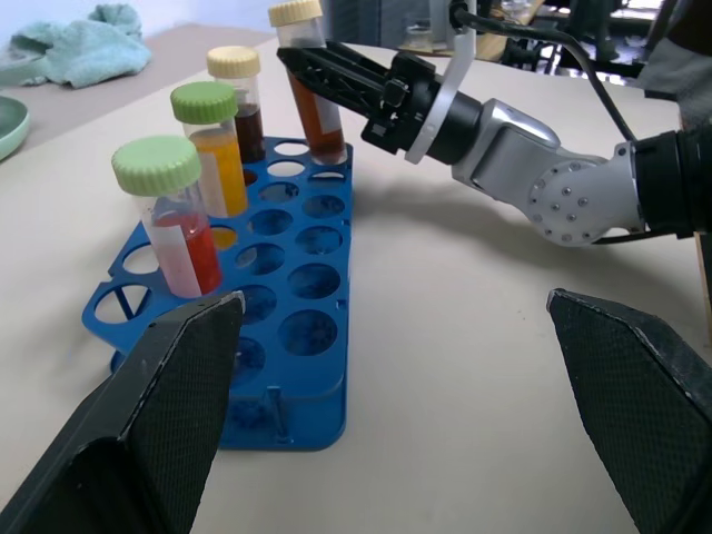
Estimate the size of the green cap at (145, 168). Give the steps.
Actual size ≈ 3.3 cm
Edges: (115, 176), (198, 155)
Apparent size = √((198 - 115)² + (176 - 155)²) = 86 px
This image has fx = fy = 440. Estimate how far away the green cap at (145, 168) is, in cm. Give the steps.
Depth = focal length × actual size / apparent size = 440 × 3.3 / 86 = 16.9 cm
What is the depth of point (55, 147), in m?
0.441
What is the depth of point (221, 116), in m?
0.232
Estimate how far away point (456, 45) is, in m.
0.261
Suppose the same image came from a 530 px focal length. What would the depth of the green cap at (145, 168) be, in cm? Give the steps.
Depth = focal length × actual size / apparent size = 530 × 3.3 / 86 = 20.3 cm
